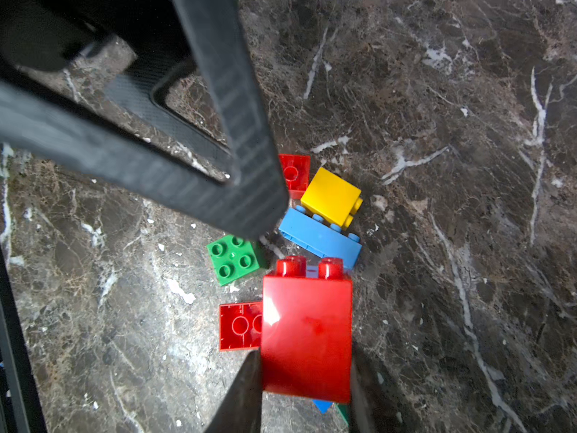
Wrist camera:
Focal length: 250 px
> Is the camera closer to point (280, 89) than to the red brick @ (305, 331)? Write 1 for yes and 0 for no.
0
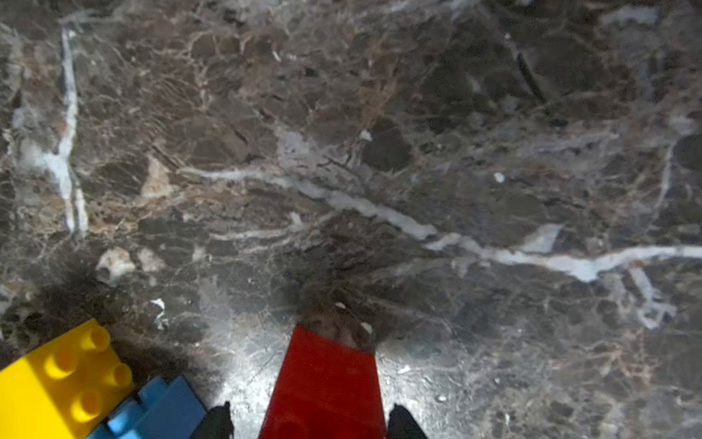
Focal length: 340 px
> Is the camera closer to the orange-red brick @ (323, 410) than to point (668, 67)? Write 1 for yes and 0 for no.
1
